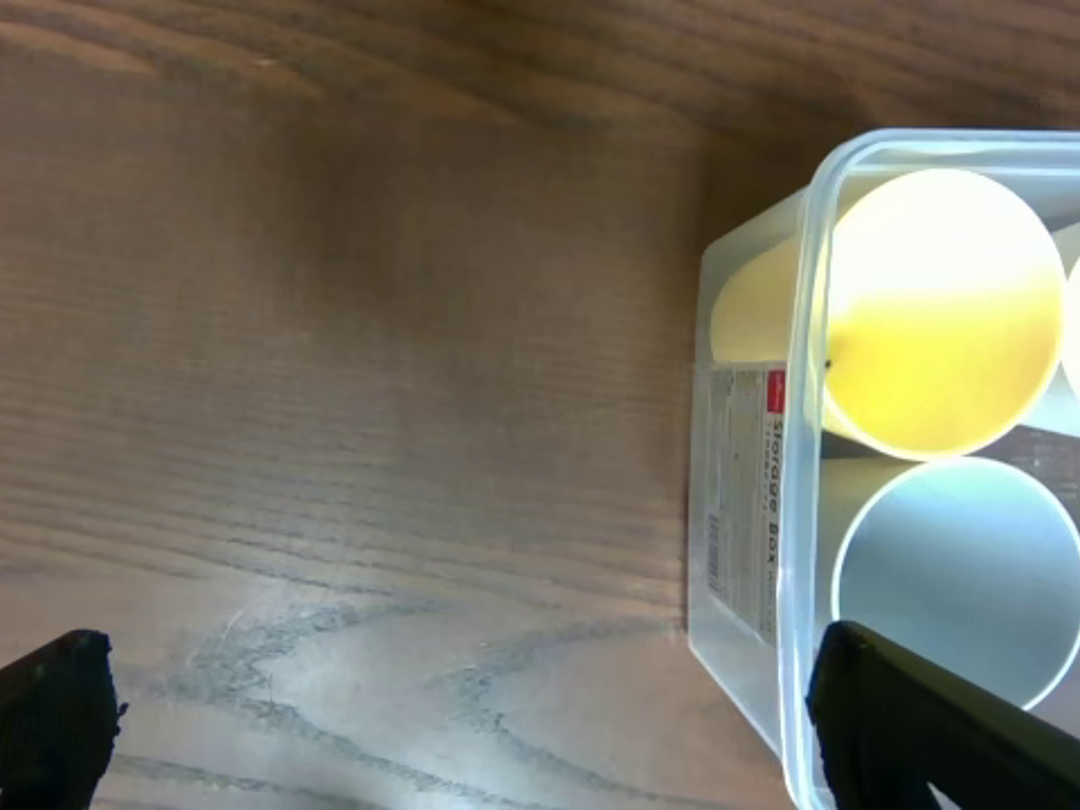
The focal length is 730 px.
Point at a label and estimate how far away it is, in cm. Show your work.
Pixel: (741, 482)
Edges: (733, 616), (742, 364)
Span in pixels = sqrt((742 - 733)^2 + (616 - 364)^2) = 252 px
Physical span ≈ 8.3 cm
Distance = focal length * physical span / span in pixels = 730 * 8.3 / 252 = 24.0 cm
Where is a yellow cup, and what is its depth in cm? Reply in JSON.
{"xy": [946, 266], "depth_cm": 21.9}
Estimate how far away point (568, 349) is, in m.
0.277
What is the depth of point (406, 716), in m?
0.278
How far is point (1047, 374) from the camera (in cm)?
19.6
